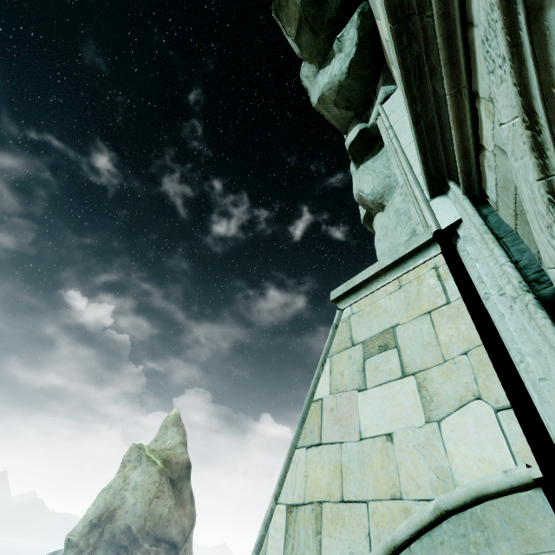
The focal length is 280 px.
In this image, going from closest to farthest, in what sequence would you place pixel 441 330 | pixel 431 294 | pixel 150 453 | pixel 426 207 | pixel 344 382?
pixel 441 330 → pixel 431 294 → pixel 344 382 → pixel 426 207 → pixel 150 453

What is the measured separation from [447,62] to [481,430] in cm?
225

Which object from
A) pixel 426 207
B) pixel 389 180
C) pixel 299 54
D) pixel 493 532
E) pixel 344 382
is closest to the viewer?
pixel 493 532

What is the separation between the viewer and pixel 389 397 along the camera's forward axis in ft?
7.21

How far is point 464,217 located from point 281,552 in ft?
10.4

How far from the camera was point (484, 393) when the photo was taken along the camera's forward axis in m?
1.70

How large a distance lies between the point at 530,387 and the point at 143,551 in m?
44.0

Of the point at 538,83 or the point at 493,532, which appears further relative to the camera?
the point at 493,532

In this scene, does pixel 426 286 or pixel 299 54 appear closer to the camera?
pixel 426 286

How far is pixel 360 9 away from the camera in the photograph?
5516 mm

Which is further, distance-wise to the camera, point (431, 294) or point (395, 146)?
point (395, 146)

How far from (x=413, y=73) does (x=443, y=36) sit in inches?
19.8

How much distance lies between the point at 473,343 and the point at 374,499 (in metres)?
1.26

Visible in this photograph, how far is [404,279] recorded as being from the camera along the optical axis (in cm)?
271

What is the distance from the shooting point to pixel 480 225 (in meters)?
2.05

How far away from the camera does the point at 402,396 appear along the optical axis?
6.93 feet

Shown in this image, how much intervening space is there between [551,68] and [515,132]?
11.5 inches

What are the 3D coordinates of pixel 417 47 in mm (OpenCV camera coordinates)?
(1025, -1685, 2031)

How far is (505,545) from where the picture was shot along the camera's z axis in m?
1.29

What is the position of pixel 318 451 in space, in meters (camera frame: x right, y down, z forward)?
(0.37, 1.56, 2.49)

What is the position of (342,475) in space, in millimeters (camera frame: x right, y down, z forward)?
(509, 1561, 2186)

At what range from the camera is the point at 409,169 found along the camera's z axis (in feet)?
11.3

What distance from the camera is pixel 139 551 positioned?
30.2 meters
